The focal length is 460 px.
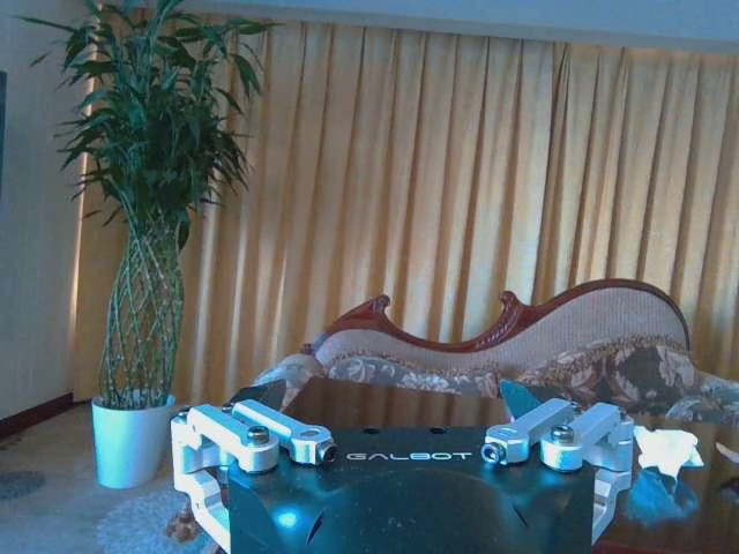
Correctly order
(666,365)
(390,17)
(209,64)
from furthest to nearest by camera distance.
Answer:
(390,17) → (209,64) → (666,365)

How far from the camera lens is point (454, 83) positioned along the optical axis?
253.5 centimetres

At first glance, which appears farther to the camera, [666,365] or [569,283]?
[569,283]

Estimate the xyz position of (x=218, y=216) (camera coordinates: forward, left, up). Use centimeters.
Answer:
(262.0, 87.8, 38.0)

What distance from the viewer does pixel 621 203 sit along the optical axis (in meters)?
2.547

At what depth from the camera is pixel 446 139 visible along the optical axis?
2.546 m

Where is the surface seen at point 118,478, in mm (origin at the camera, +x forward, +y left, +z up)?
(1891, 1060, -823)

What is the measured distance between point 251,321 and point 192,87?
1265 mm

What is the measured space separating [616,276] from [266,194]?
204.2 centimetres

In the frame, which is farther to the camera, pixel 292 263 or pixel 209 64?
pixel 292 263

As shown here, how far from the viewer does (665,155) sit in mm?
2522

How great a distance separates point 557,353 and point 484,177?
1093 mm

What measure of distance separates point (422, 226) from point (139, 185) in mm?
1429

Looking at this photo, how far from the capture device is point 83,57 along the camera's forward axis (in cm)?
219.9

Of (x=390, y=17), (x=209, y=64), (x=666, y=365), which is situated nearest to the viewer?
(x=666, y=365)

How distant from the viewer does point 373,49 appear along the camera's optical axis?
2550mm

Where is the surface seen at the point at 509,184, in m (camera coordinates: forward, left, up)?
(2.533, -0.771, 0.547)

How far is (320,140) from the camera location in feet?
8.468

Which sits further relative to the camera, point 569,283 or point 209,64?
point 569,283

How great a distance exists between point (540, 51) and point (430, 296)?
1.485 meters

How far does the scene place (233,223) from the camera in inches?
103.11

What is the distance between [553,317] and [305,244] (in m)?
1.378

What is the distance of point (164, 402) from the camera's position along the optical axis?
79.88 inches
